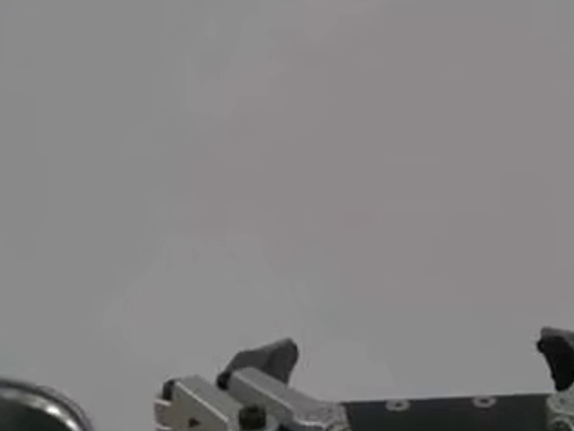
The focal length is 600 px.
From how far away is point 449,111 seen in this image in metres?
0.404

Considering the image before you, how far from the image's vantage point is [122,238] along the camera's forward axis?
0.582 m

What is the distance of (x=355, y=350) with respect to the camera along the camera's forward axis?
0.475 metres

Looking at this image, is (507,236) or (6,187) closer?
(507,236)

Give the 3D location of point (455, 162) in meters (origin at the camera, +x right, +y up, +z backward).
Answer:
(0.119, 0.038, -0.408)

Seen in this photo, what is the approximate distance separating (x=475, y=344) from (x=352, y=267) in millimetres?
110

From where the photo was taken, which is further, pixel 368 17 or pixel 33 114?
pixel 33 114

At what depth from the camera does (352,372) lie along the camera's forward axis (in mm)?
480

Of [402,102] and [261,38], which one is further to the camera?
[261,38]

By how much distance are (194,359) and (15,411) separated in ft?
0.589

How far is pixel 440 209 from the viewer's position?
419 millimetres

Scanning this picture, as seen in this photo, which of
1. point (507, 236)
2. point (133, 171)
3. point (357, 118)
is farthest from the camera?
point (133, 171)

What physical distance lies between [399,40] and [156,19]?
0.223 m

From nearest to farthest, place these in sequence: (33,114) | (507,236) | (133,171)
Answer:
(507,236)
(133,171)
(33,114)

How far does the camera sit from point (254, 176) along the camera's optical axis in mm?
496

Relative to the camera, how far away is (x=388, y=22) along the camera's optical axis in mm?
417

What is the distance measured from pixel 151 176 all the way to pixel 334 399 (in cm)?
24.9

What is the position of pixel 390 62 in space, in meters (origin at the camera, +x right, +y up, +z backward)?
(0.074, 0.110, -0.421)

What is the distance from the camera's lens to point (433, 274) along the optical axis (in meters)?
0.430

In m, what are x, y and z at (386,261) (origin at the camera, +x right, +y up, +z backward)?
(0.076, -0.035, -0.448)

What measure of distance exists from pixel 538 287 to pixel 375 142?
0.156 metres

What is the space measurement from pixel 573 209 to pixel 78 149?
44.2 centimetres

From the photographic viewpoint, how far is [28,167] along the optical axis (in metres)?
0.634
